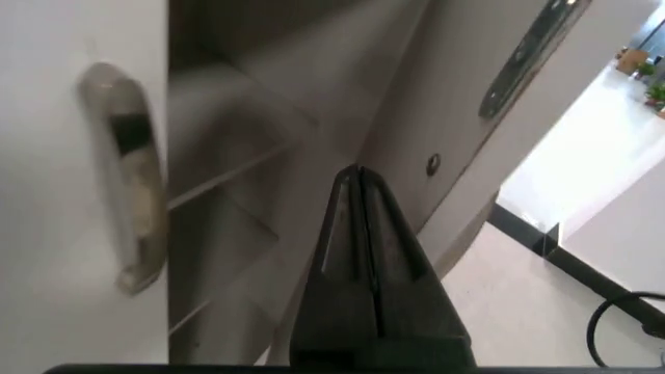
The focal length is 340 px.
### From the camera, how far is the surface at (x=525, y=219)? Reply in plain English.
I'd estimate 4.6 feet.

